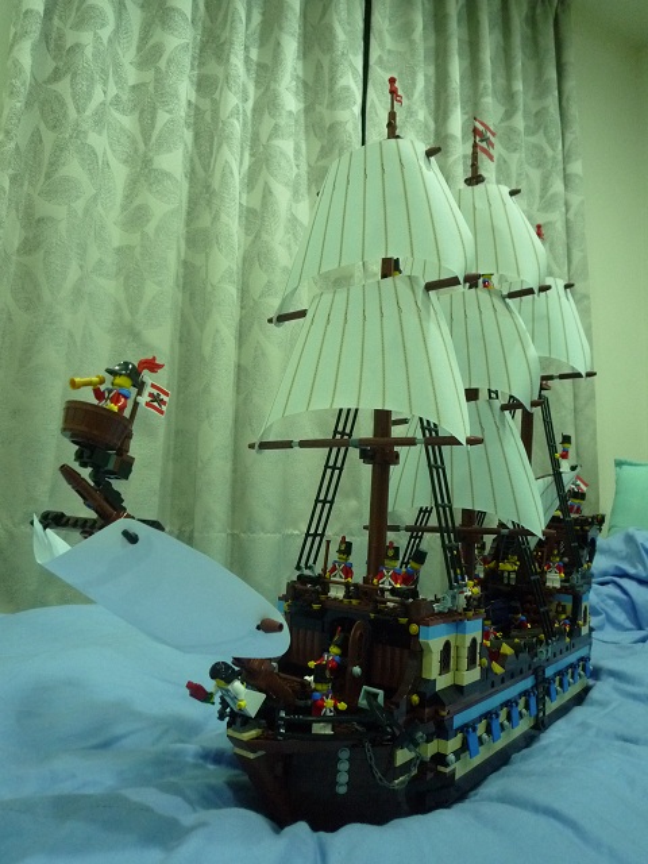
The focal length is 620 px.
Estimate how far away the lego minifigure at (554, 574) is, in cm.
74.9
